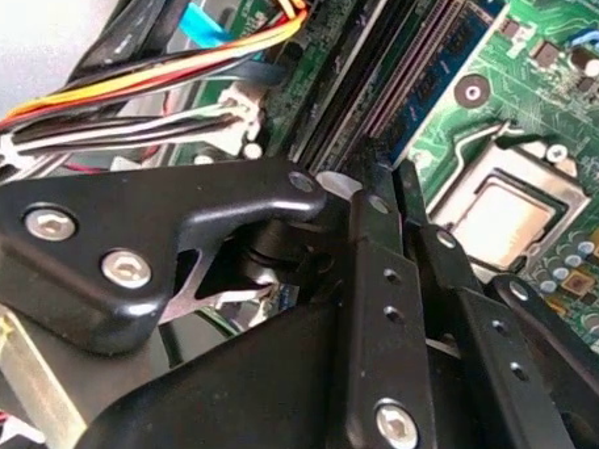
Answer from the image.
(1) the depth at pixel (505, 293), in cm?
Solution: Approximately 11.6 cm.
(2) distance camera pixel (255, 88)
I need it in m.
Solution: Roughly 0.159 m from the viewpoint.
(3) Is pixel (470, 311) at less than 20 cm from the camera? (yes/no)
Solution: Yes
